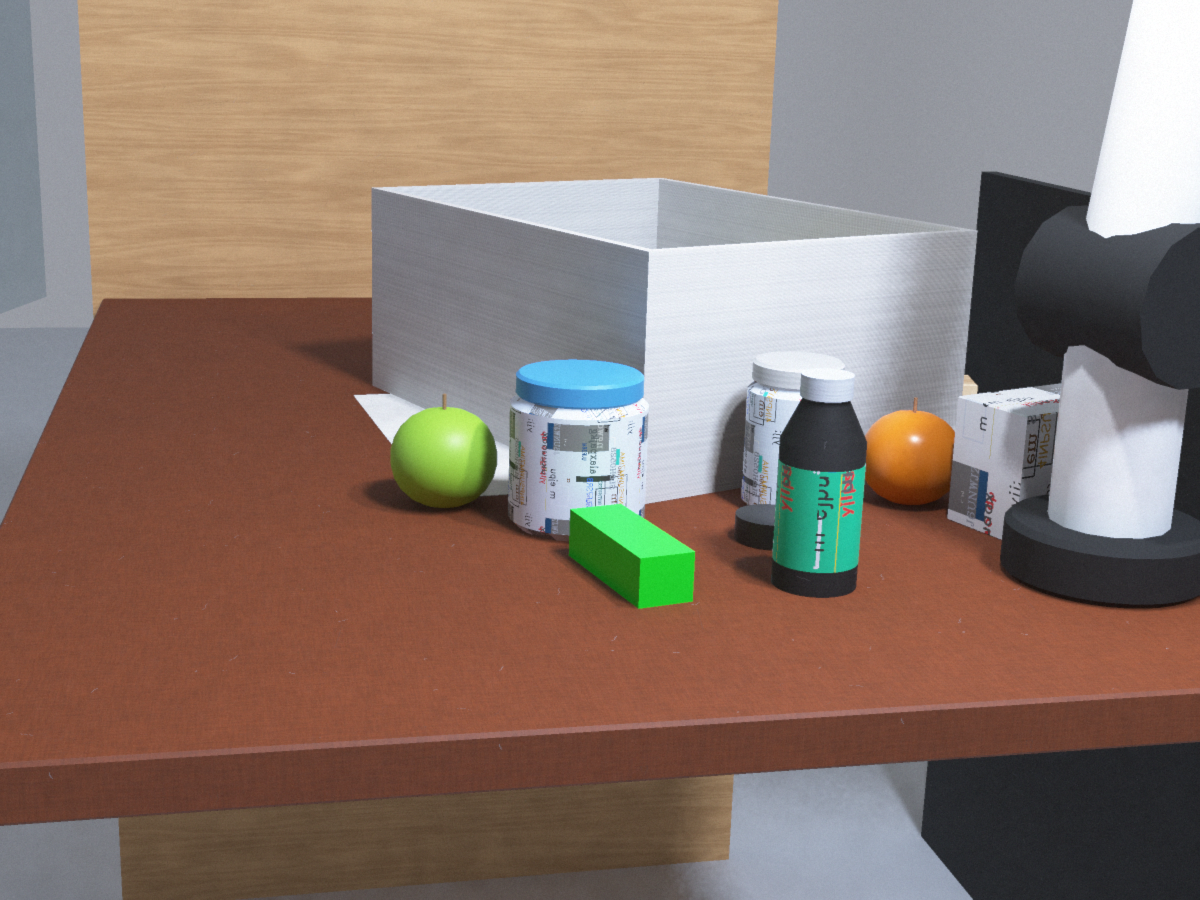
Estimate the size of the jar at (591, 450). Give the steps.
Real size ≈ 8.5 cm
Edges: (509, 449), (646, 451)
Apparent size = sqrt((646 - 509)^2 + (451 - 449)^2) = 137 px
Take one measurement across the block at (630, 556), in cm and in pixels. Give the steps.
Real size ≈ 4.5 cm
Edges: (611, 587), (651, 524)
Apparent size = sqrt((651 - 611)^2 + (587 - 524)^2) = 75 px
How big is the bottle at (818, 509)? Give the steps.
Real size ≈ 13.0 cm
Edges: (812, 597), (828, 369)
Apparent size = sqrt((828 - 812)^2 + (597 - 369)^2) = 229 px
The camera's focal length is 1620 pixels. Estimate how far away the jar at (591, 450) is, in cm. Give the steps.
Depth = focal length * real size / apparent size = 1620 * 8.5 / 137 = 100.5 cm
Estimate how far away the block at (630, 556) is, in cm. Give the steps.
Depth = focal length * real size / apparent size = 1620 * 4.5 / 75 = 97.2 cm
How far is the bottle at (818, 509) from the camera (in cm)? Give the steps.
Depth = focal length * real size / apparent size = 1620 * 13.0 / 229 = 92.0 cm
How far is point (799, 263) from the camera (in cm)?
111.6
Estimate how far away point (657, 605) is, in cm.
90.1
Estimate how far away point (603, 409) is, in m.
0.987
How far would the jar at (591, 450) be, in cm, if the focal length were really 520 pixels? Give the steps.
Depth = focal length * real size / apparent size = 520 * 8.5 / 137 = 32.3 cm
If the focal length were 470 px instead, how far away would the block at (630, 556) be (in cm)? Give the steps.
Depth = focal length * real size / apparent size = 470 * 4.5 / 75 = 28.2 cm
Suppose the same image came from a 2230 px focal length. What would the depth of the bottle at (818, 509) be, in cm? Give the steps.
Depth = focal length * real size / apparent size = 2230 * 13.0 / 229 = 126.6 cm
